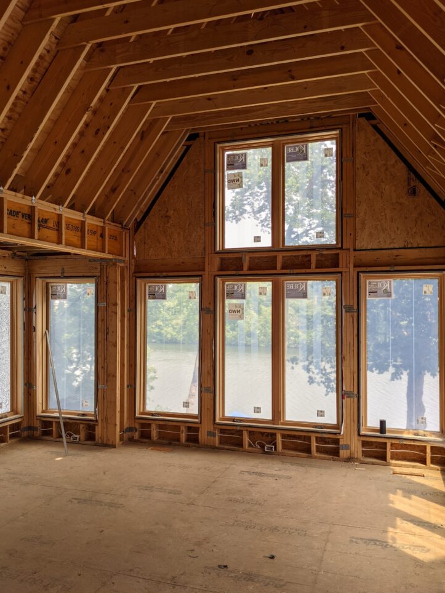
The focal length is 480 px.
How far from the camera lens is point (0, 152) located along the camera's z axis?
506 cm

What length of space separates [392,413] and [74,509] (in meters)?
4.21

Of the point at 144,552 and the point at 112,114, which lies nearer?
the point at 144,552

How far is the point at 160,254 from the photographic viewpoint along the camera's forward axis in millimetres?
7695

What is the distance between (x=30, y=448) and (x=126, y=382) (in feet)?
5.66

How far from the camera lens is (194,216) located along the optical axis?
7.51 m

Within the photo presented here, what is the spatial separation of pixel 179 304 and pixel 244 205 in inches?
73.3

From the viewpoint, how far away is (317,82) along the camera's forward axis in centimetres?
576

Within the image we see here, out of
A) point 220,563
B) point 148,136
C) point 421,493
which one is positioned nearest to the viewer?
point 220,563

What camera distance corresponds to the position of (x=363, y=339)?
21.9 ft

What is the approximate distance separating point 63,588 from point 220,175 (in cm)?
568

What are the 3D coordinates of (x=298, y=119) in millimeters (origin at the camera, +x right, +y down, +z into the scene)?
(1116, -2586, 6968)

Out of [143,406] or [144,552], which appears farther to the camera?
[143,406]

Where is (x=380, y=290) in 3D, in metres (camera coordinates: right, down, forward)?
(2.20, -0.08, 6.65)

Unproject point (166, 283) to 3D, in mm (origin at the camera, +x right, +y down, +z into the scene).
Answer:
(-899, -203, 7692)

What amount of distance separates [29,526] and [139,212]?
4765 mm

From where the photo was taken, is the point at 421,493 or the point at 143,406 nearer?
the point at 421,493

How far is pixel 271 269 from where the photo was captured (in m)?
7.12

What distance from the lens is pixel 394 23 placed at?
3785mm

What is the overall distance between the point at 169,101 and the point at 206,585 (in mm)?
5507

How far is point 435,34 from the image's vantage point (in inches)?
122

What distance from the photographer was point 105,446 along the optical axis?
7.46 m

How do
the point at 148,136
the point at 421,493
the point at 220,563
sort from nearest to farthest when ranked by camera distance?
the point at 220,563, the point at 421,493, the point at 148,136
